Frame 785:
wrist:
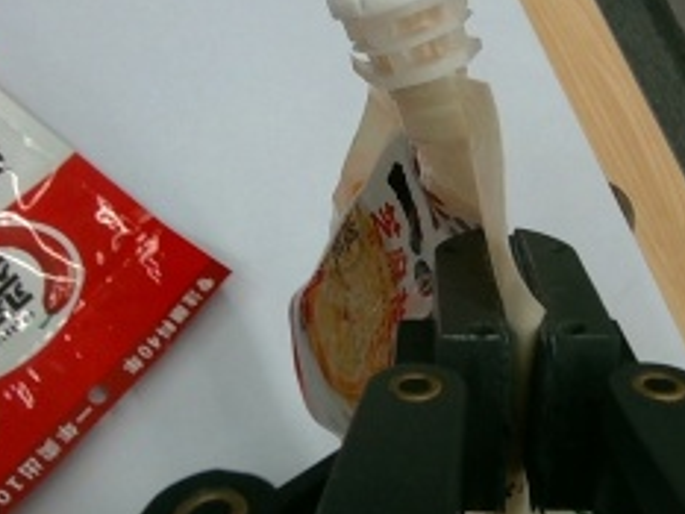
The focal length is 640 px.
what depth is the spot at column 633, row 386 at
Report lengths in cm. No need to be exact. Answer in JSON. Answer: {"estimate_cm": 7}
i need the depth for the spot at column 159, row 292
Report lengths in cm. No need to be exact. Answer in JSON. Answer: {"estimate_cm": 32}
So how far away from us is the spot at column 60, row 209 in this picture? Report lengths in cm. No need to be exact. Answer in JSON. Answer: {"estimate_cm": 33}
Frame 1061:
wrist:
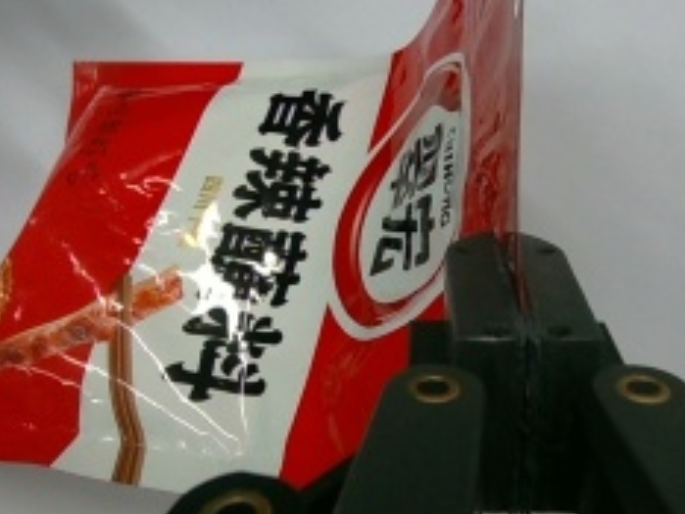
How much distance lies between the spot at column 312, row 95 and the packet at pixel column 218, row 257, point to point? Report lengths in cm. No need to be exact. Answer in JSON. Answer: {"estimate_cm": 7}
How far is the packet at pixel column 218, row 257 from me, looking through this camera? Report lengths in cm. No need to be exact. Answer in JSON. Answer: {"estimate_cm": 20}
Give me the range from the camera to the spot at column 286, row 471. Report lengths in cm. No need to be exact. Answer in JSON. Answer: {"estimate_cm": 18}
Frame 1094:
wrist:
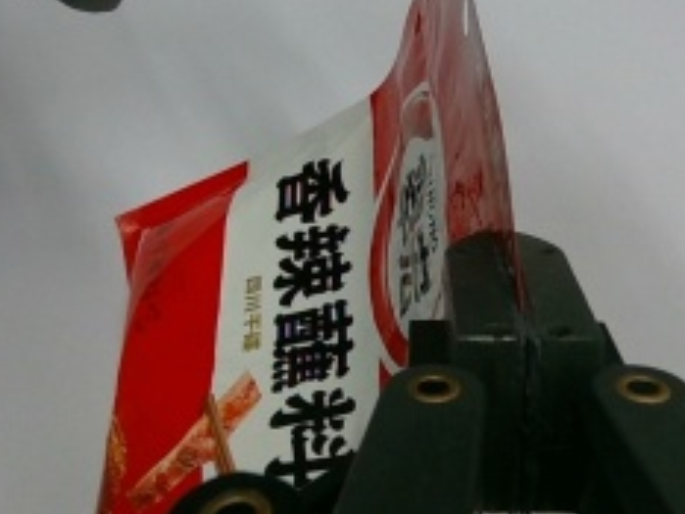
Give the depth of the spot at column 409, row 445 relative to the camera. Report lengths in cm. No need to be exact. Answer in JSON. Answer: {"estimate_cm": 6}
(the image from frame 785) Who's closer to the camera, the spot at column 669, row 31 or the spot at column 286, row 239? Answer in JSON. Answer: {"estimate": "spot at column 286, row 239"}
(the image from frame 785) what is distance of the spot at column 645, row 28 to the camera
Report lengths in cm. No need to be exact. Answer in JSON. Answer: {"estimate_cm": 130}
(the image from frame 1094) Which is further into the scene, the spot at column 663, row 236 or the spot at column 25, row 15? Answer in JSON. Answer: {"estimate": "spot at column 25, row 15"}
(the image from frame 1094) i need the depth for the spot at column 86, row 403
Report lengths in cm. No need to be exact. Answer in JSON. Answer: {"estimate_cm": 25}
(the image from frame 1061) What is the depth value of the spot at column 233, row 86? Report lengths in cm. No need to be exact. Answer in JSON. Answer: {"estimate_cm": 24}
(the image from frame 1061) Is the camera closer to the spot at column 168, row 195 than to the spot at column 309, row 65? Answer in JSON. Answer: {"estimate": true}
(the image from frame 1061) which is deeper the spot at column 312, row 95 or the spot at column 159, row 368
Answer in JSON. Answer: {"estimate": "spot at column 312, row 95"}
